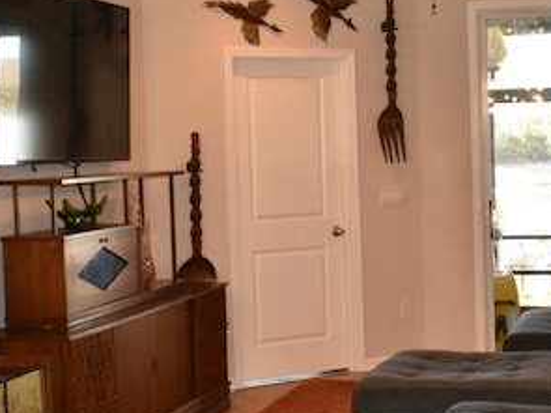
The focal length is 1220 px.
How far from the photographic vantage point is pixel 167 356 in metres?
5.99

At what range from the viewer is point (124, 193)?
21.1 ft

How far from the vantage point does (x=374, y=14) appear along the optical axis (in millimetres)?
7588

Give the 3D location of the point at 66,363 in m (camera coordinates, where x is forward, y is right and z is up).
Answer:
(5.03, -0.84, -0.63)

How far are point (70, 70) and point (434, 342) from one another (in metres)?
3.24

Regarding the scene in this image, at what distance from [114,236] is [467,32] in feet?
9.77

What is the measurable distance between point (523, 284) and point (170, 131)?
2.48 metres

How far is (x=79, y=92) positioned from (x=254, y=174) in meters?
1.72

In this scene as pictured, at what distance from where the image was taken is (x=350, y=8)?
24.7 feet

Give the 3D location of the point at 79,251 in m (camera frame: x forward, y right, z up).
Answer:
(5.37, -0.84, -0.19)

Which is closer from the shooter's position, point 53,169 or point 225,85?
point 53,169

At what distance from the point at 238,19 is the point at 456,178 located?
172 centimetres

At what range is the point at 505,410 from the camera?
4198 millimetres

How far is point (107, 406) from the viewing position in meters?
5.36

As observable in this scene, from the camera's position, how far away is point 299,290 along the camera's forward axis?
297 inches

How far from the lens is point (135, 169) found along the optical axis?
6.79m

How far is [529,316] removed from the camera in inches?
247

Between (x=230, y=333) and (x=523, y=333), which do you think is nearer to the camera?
(x=523, y=333)

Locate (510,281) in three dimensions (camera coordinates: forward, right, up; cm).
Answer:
(772, 150, -48)

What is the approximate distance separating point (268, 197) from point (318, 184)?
1.16ft

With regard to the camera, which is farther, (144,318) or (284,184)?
(284,184)
